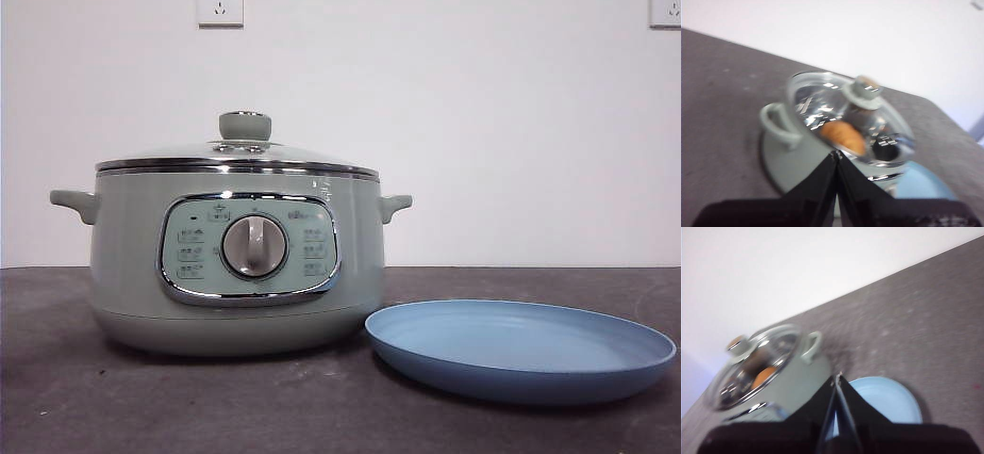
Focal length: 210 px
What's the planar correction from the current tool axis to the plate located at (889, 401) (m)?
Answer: right: 0.089, down: 0.153
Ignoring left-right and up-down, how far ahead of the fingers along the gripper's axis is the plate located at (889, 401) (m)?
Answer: 0.179
